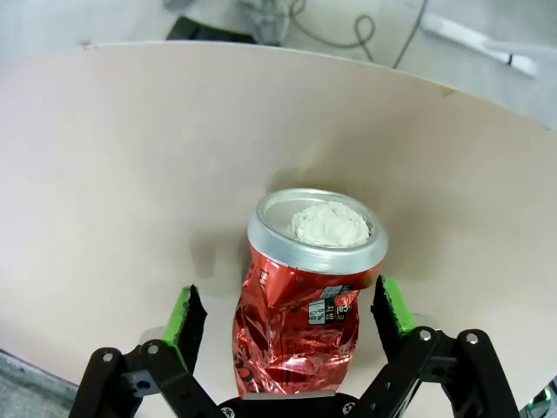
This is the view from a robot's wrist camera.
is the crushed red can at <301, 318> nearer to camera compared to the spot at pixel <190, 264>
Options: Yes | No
Yes
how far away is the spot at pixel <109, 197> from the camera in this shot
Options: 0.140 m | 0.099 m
0.140 m
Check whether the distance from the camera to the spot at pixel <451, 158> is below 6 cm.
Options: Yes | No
No
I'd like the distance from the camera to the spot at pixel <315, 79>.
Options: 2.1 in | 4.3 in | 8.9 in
4.3 in
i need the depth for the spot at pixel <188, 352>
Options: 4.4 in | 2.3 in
4.4 in
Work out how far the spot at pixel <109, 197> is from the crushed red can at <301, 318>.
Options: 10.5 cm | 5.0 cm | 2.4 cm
10.5 cm
